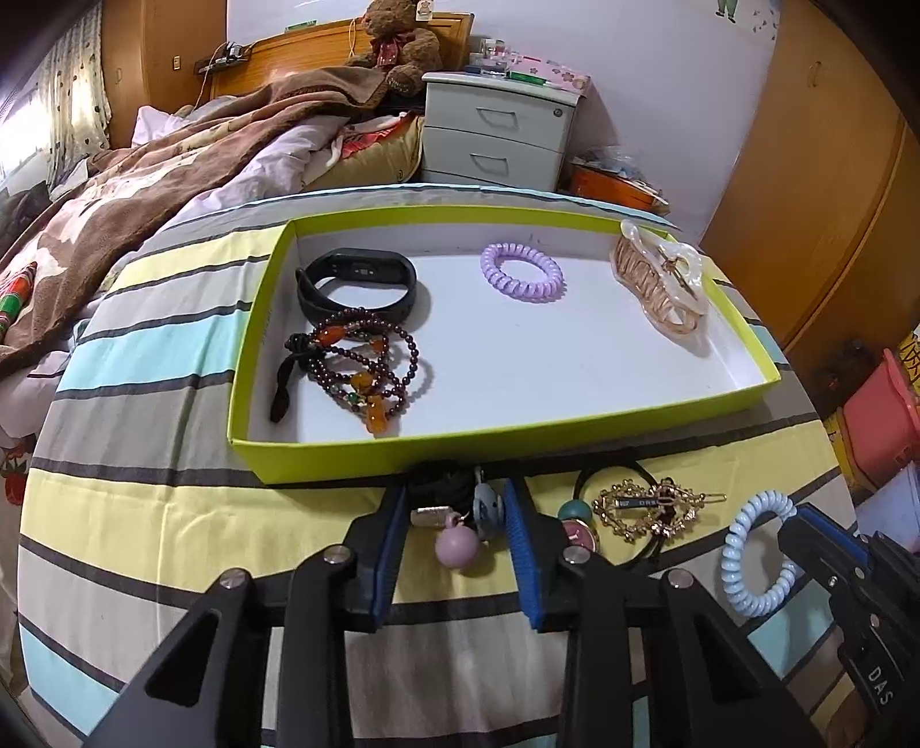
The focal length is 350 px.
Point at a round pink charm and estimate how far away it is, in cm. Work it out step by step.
Location: (458, 541)
Edges: (438, 532), (475, 556)
Size in the image = √((475 - 438)² + (556 - 532)²) = 44 px
Physical size ≈ 1.4 cm
Depth = focal length × physical size / size in the image = 350 × 1.4 / 44 = 11.1 cm
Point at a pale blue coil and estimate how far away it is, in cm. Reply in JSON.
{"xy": [736, 536], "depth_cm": 11.0}
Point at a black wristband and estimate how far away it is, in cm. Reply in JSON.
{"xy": [368, 266], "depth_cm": 18.0}
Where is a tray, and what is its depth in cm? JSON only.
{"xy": [512, 377], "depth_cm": 16.2}
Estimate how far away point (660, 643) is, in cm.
5.2
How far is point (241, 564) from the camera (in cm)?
10.3
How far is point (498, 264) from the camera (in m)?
0.21
